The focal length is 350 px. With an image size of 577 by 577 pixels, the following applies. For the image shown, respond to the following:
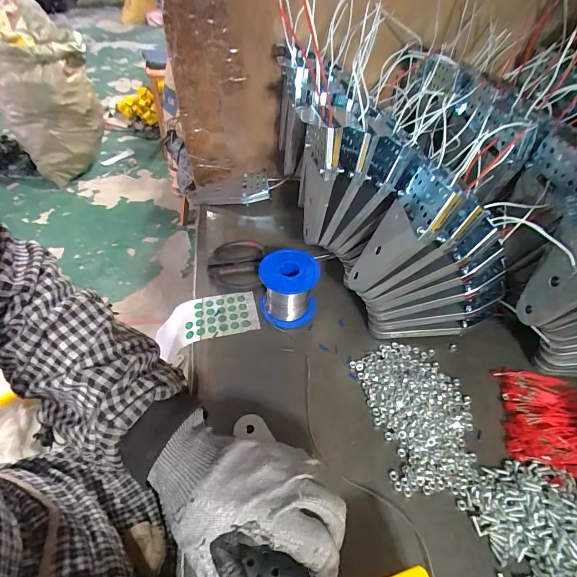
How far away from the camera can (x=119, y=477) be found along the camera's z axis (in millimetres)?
415

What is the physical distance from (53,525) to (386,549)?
0.279 m

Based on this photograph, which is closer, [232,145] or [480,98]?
[480,98]

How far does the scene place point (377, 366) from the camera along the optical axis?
1.192 ft

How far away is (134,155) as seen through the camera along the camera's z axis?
2.453m

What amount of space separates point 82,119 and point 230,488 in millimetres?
2535

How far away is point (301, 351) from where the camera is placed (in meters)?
0.379

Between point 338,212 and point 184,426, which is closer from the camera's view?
point 184,426

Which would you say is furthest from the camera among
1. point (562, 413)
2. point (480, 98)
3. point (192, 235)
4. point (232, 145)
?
point (192, 235)

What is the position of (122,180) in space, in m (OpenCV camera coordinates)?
(-1.079, -0.701, 2.255)

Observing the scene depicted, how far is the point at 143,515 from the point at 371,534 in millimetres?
263

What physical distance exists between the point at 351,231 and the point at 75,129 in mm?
2407

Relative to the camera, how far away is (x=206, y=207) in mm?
561

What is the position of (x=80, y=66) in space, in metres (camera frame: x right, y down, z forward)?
(-1.337, -1.428, 2.232)

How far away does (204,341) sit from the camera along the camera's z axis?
1.269 feet

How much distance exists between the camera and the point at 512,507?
28.0 centimetres

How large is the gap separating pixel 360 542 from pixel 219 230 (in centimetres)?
42.1

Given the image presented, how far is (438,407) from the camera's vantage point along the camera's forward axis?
331 millimetres

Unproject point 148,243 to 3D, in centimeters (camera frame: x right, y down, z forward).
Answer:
(-72.8, -23.3, 180.8)

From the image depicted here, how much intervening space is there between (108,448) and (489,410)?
1.128 ft

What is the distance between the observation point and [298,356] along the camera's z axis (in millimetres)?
375

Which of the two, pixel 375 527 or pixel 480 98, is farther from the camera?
pixel 480 98

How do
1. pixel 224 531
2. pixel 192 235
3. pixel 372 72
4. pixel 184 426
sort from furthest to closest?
pixel 192 235, pixel 372 72, pixel 184 426, pixel 224 531
